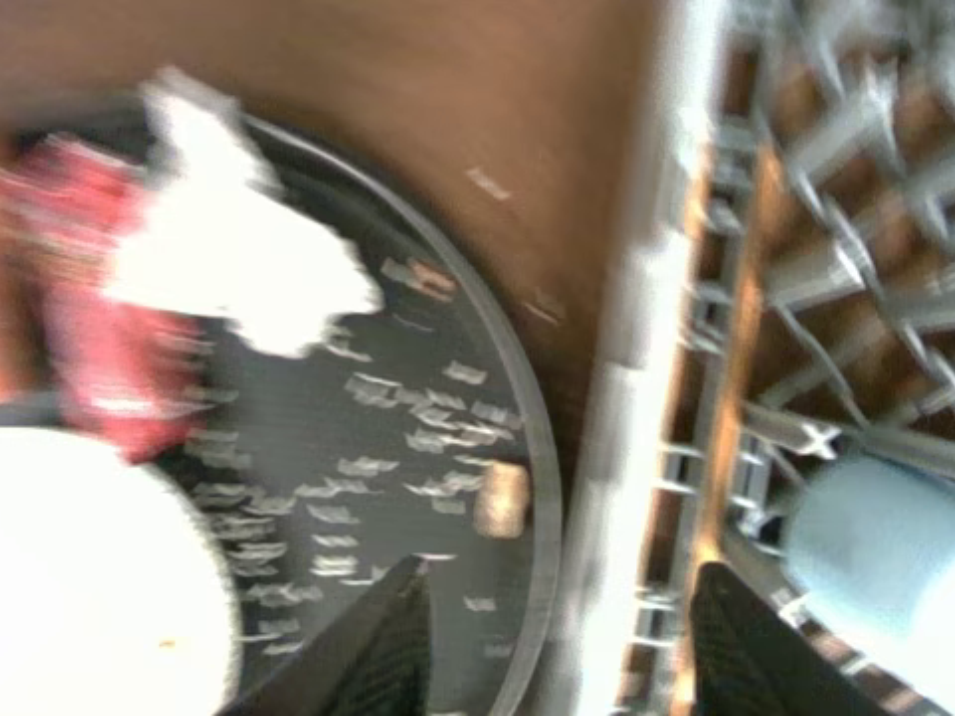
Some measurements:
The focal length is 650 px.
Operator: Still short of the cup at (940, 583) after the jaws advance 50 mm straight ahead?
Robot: yes
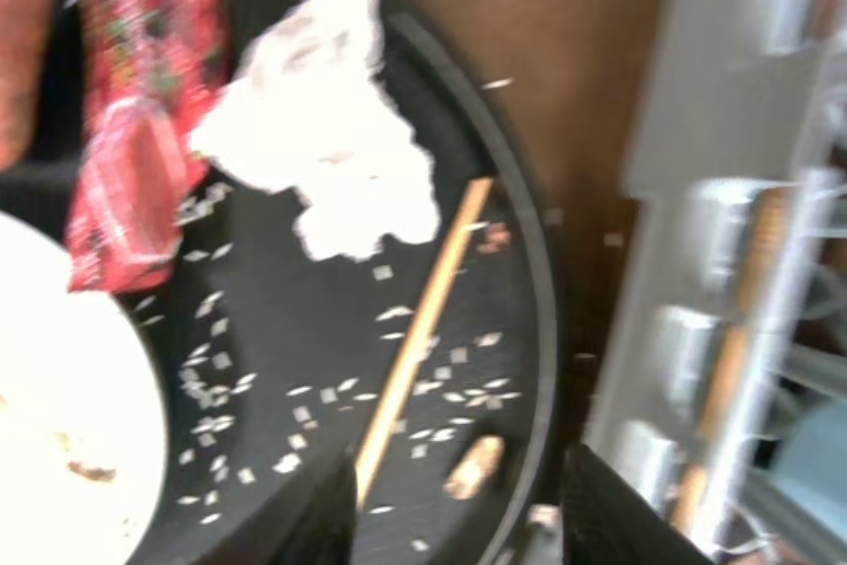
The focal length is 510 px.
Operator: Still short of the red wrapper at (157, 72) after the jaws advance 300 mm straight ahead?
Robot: no
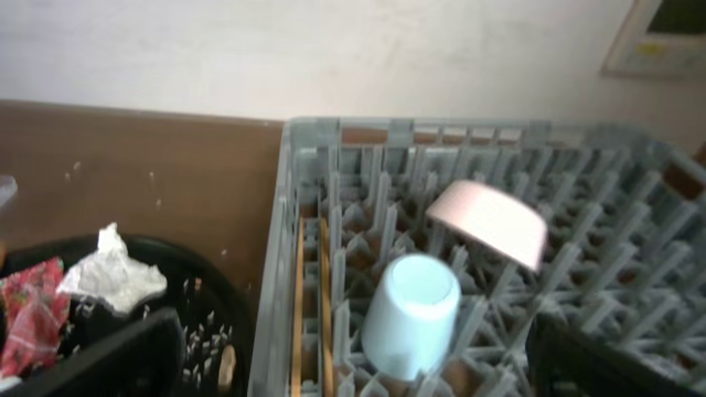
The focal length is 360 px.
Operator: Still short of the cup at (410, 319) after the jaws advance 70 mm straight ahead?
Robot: yes
